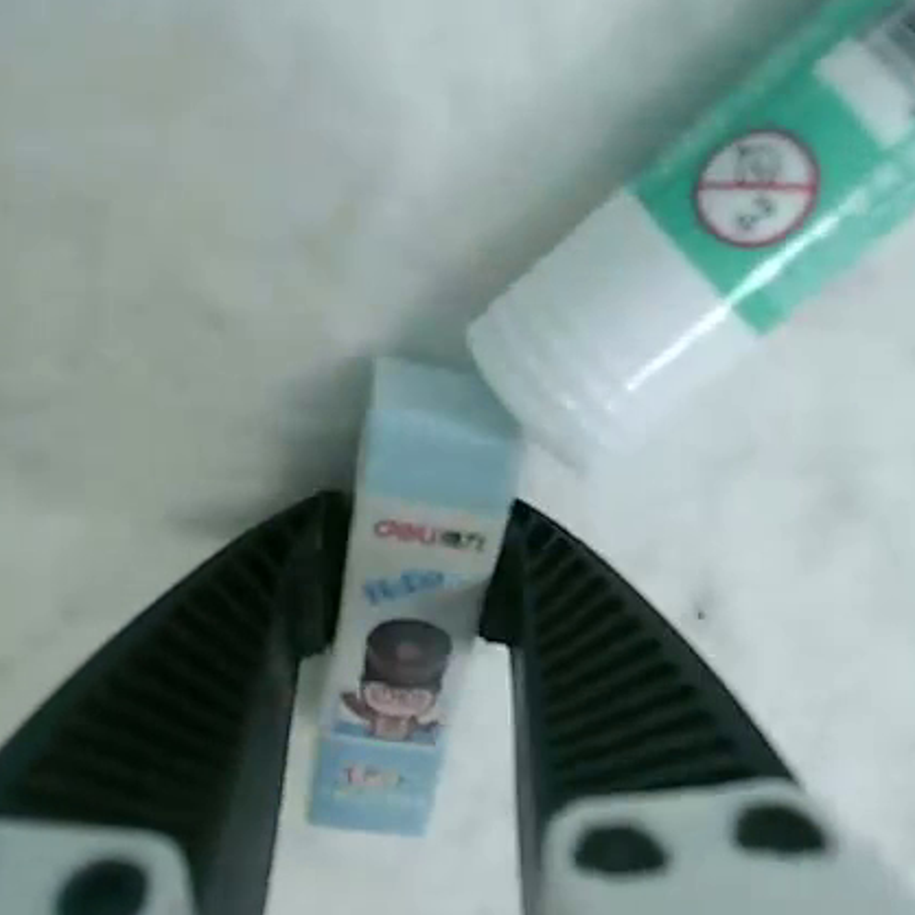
The real-world width of the eraser is close to 0.02 m.
From the viewpoint of this photo, the glue stick is 0.11 m away.
The eraser has a depth from the camera of 0.13 m.
